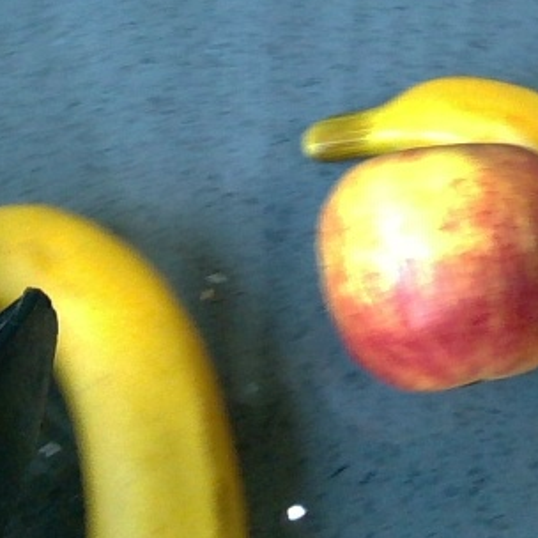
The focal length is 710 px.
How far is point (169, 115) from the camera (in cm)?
28.0
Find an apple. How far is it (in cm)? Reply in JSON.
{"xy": [452, 253], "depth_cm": 17.0}
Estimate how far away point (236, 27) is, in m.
0.307
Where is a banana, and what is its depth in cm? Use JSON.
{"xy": [163, 492], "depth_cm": 17.2}
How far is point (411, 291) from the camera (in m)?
0.172
